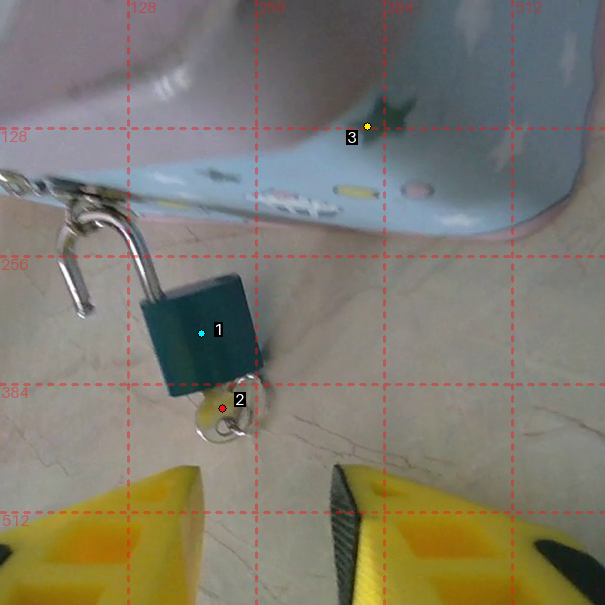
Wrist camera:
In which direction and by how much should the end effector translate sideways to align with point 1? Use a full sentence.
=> The arm's lateral step to align the jaws with point 1 is 1.6 cm to the left.
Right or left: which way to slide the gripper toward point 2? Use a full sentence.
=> Aligning the TCP with point 2 requires a shift to the left.
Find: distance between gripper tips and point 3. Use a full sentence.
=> Measured from the fingertips, point 3 is 6.8 cm away.
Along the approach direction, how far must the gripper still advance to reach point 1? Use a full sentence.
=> Ignoring sideways offset, point 1 is ahead of the fingertips along the tool axis by 3.4 cm.
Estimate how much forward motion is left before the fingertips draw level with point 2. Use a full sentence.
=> The forward offset of point 2 from the gripper's fingertips along the gripper's axis is 3.8 cm.
